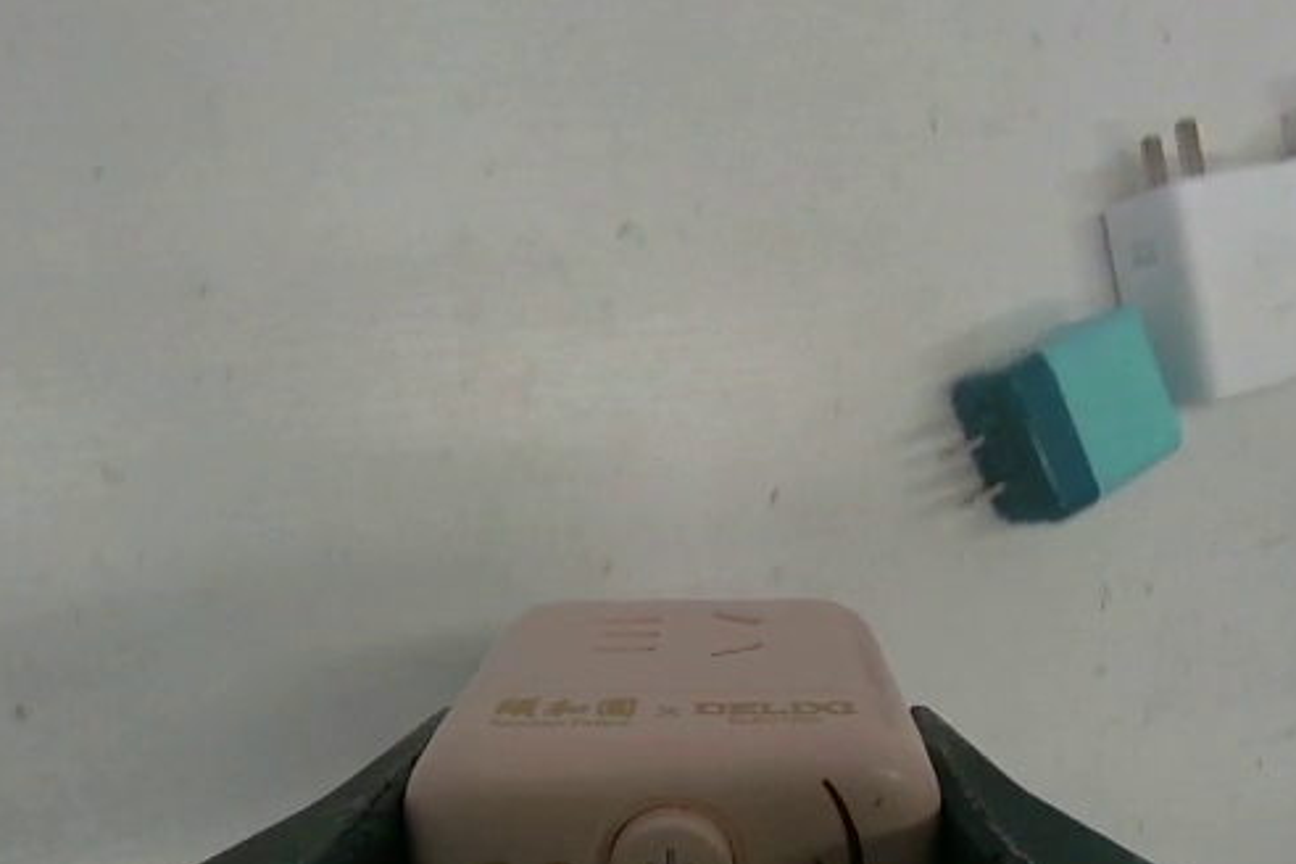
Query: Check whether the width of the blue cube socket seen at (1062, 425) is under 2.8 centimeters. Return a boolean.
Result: False
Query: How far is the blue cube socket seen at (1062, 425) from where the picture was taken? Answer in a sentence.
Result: The blue cube socket seen at (1062, 425) lies at roughly 24.4 centimeters from the camera.
